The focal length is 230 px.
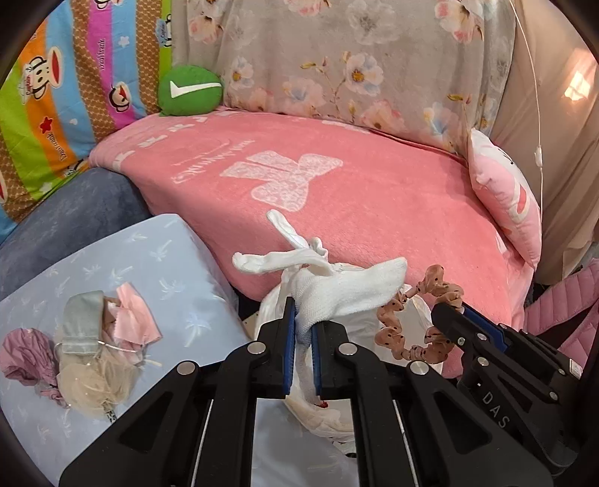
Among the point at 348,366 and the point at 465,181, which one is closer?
the point at 348,366

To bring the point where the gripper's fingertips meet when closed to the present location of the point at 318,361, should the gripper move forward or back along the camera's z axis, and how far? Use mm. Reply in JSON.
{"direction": "back", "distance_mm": 53}

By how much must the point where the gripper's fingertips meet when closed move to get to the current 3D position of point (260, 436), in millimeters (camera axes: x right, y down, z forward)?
(-47, 172, 51)

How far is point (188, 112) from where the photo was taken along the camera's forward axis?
2.927ft

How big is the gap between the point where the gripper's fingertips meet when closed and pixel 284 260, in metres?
0.030

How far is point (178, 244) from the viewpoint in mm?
375

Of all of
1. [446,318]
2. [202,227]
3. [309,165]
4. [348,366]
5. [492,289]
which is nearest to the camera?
[348,366]

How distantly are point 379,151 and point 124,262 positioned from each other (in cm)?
73.3

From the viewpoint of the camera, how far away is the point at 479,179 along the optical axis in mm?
414

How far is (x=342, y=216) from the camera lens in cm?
40.8

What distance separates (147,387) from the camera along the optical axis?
0.193 meters

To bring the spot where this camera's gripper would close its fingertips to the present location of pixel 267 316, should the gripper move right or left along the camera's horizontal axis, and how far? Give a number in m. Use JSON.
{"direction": "left", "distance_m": 0.046}

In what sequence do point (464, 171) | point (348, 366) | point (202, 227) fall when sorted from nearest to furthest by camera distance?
point (348, 366) < point (202, 227) < point (464, 171)

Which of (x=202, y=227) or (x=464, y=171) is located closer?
(x=202, y=227)

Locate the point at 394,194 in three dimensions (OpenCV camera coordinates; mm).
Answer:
(200, -114, 482)

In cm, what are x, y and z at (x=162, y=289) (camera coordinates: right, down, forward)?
(-21.9, 6.9, 30.2)

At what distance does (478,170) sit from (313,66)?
2.326 ft

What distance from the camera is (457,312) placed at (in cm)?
12.3

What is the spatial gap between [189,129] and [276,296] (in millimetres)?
762

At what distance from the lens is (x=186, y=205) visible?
452 millimetres

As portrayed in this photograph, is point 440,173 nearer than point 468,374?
No

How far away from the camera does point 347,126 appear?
83.3 cm

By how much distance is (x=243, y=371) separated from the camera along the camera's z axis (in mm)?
64

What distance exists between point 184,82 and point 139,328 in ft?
3.779

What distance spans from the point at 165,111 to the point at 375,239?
1.174 m

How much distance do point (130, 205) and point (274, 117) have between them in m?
0.662

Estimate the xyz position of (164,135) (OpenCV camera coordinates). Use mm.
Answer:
(-525, -411, 674)
